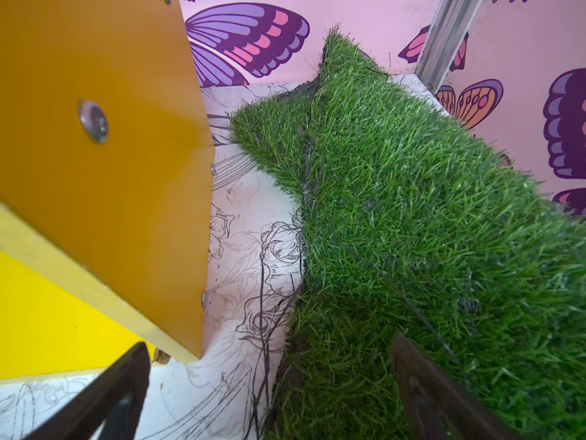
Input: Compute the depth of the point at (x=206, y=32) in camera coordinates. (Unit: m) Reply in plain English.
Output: Looking through the camera, the point at (x=206, y=32) is about 0.340 m away.
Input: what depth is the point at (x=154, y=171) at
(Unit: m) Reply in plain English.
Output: Along the camera's viewing axis, the point at (x=154, y=171) is 0.107 m out.
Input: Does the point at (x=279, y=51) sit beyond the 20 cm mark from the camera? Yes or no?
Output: yes
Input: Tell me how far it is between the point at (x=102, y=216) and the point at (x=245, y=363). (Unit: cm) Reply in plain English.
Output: The point at (x=102, y=216) and the point at (x=245, y=363) sit about 12.6 cm from each other.
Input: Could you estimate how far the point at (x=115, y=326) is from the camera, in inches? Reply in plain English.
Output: The point at (x=115, y=326) appears at a camera distance of 6.1 in.
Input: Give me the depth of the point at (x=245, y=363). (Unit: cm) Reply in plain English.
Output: The distance between the lens and the point at (x=245, y=363) is 15.6 cm.
